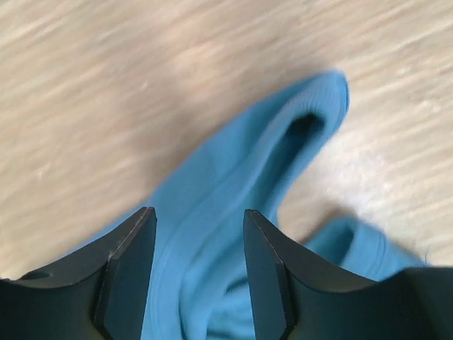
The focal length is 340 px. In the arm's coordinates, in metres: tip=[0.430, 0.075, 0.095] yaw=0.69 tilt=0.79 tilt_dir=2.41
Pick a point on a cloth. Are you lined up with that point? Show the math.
Cloth: at (197, 339)
Going straight down, the gripper lands at: (213, 197)
Gap right in the picture ~ -0.009 m
Gap up in the picture ~ -0.094 m
Picture right, in the arm's axes = (cos(yaw), sin(yaw)) = (cos(0.69), sin(0.69)) = (0.771, 0.637)
Picture up, in the arm's axes = (-sin(yaw), cos(yaw)) = (-0.637, 0.771)
Move = gap right * picture right + gap up * picture up = -0.009 * (0.771, 0.637) + (-0.094) * (-0.637, 0.771) = (0.053, -0.078) m
New position = tip + move = (0.430, 0.075) + (0.053, -0.078) = (0.483, -0.003) m
Length of the move = sqrt(0.053**2 + (-0.078)**2) = 0.094 m
Lined up (within 0.02 m)? 0.094 >= 0.02, so no
